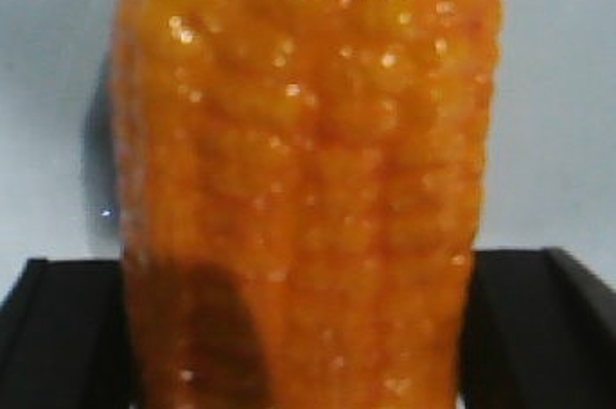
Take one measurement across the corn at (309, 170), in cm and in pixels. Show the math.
Actual size ≈ 3.9 cm
Edge pixels: (121, 170), (482, 170)
Apparent size = 482 - 121 = 361 px
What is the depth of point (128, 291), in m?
0.099
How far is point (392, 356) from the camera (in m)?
0.097
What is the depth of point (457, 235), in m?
0.097
